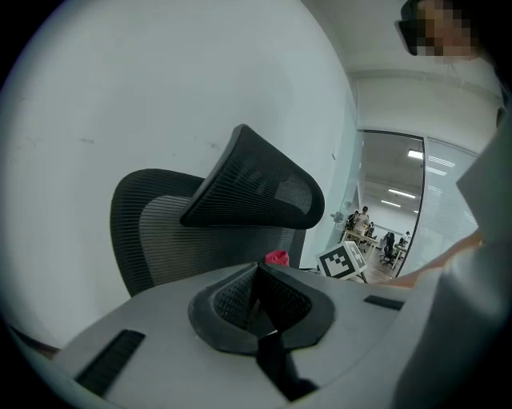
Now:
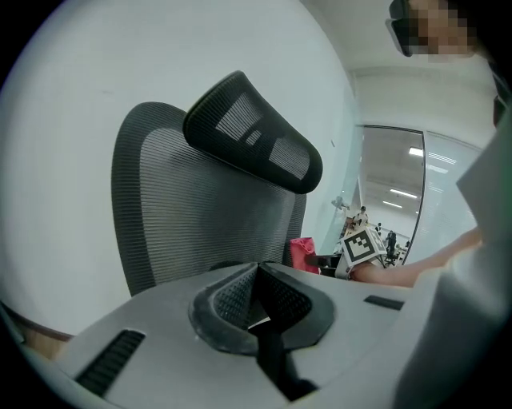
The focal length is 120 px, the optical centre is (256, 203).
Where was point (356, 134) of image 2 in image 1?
[356, 141]
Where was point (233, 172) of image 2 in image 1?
[237, 226]
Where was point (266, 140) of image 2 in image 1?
[270, 192]
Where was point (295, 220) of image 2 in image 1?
[295, 248]
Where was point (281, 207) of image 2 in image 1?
[282, 242]
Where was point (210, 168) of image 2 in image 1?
[214, 229]
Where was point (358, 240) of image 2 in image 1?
moved
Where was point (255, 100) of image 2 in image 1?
[259, 153]
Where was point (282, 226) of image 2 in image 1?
hidden
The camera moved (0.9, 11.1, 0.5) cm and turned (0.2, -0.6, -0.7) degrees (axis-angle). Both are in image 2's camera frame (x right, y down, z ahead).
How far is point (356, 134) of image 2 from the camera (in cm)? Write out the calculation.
Match in image 1: (356, 141)
Lens distortion: too large to triangulate
Depth ≈ 101.7 cm
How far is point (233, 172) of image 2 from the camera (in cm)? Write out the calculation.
Match in image 1: (237, 226)
Lens distortion: small
Without the rotation = (237, 226) rotated by (-0.2, 0.6, 0.7) degrees = (238, 226)
Parallax in y = 226 − 172 = 54 px
Pixels from centre = 226 − 203 = 23 px
Depth = (focal length × move down − pixels from centre × move ahead) / parallax = (120 × 11.1 − 23 × 0.5) / 54 = (1332 − 11.5) / 54 = 1320.5 / 54 = 24.5 cm
